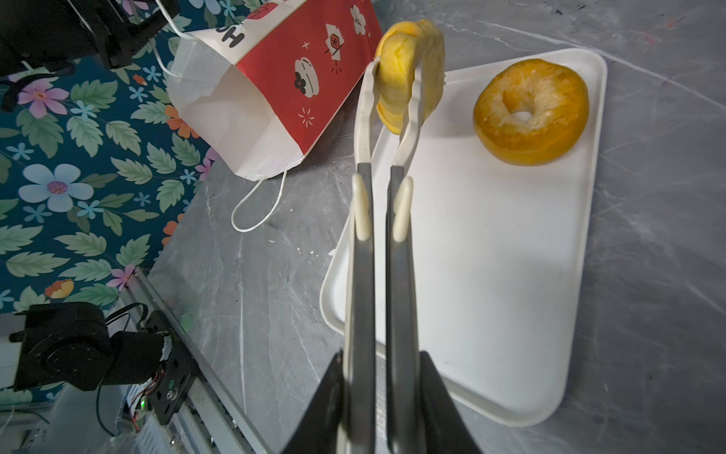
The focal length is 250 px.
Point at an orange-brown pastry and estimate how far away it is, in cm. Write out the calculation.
Pixel: (538, 87)
Edges: (493, 78), (572, 146)
Apparent span = √((572 − 493)² + (146 − 78)²) = 104 px
Actual span ≈ 9.3 cm
Distance from the camera = focal length × actual span ÷ apparent span = 250 × 9.3 ÷ 104 = 22.4 cm
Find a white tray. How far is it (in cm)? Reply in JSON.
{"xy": [500, 218], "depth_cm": 22.4}
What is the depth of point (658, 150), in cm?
19.0
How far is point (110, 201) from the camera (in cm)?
54.9
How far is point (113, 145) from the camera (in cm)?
53.8
